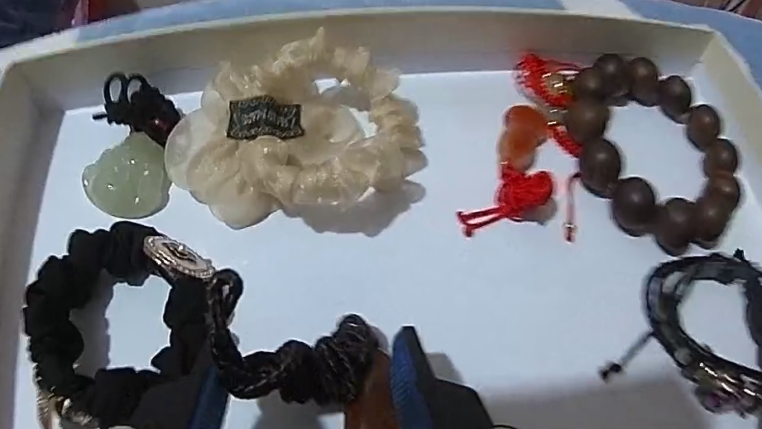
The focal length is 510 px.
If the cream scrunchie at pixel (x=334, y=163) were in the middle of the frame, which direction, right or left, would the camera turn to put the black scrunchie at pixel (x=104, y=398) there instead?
left
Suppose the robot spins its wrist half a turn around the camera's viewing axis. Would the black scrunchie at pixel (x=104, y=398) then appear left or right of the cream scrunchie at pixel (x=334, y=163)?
right
